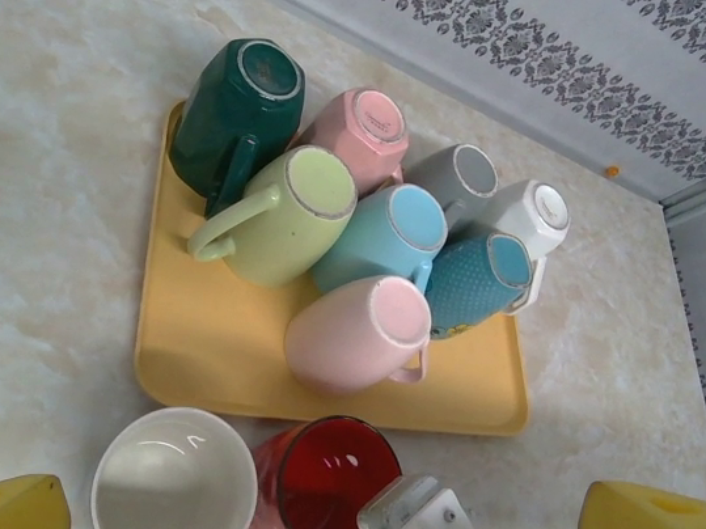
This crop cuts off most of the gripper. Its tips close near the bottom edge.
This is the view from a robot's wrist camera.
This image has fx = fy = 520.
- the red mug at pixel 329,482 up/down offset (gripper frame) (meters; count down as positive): 0.17
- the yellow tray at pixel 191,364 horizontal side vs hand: left
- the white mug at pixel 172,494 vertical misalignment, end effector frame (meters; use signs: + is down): 0.18
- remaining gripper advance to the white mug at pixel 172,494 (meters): 0.18
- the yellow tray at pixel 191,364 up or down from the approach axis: down
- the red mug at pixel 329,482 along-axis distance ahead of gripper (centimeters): 18
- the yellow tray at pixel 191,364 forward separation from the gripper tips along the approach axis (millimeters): 252
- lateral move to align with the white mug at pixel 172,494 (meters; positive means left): 0.10
